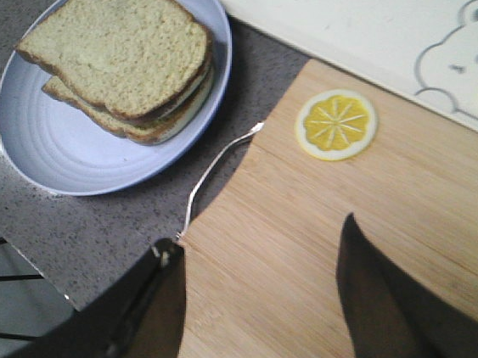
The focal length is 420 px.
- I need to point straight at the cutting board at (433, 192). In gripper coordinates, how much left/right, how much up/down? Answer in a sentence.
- Aligning the claw with the cutting board at (433, 192) in the gripper's own frame takes 0.117 meters to the right and 0.053 meters down.
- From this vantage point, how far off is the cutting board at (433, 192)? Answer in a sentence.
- Relative to the camera, the cutting board at (433, 192) sits at a depth of 0.278 meters.
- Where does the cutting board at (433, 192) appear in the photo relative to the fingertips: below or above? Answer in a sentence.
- The cutting board at (433, 192) appears above the fingertips in the photo.
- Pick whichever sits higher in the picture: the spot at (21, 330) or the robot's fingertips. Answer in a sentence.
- In the picture, the robot's fingertips appear higher than the spot at (21, 330).
